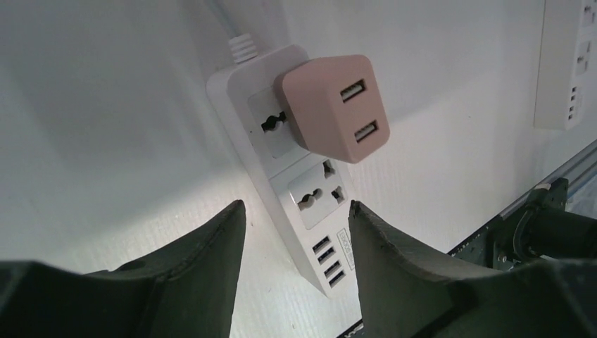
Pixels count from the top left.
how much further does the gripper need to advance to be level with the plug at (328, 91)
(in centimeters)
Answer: around 1.2 centimeters
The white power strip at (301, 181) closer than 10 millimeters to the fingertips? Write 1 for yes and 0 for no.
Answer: 0
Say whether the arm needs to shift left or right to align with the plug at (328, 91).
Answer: right
